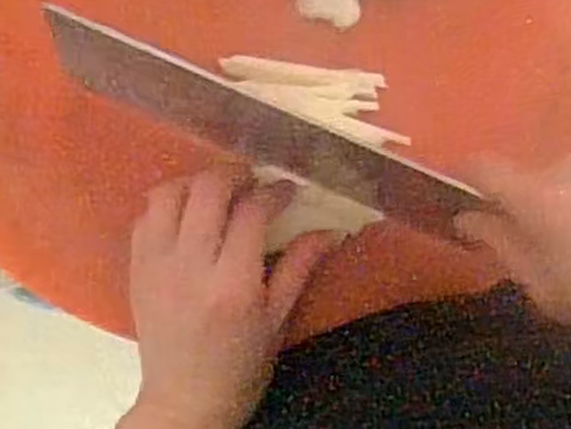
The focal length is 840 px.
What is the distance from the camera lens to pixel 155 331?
40.1 centimetres

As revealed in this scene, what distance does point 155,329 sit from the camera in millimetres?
402

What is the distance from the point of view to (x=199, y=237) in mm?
384

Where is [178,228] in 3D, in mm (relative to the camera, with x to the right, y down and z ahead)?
(-49, 6, 388)

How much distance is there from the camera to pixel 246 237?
0.393 meters

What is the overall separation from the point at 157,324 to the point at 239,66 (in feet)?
0.451

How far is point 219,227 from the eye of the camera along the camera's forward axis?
1.270 feet

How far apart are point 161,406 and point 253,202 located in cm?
10.4

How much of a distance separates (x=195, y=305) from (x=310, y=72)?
5.49 inches

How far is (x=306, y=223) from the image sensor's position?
1.436ft

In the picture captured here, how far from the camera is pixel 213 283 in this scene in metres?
0.384

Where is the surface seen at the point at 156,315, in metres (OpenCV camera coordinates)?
(-0.061, 0.048, 0.399)

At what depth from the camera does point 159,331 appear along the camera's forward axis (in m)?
0.399

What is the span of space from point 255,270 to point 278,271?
0.025 metres

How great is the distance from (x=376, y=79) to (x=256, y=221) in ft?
0.356

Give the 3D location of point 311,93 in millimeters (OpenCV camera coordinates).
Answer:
(14, -63, 435)

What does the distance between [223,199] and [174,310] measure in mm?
56

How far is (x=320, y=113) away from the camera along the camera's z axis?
1.419 feet
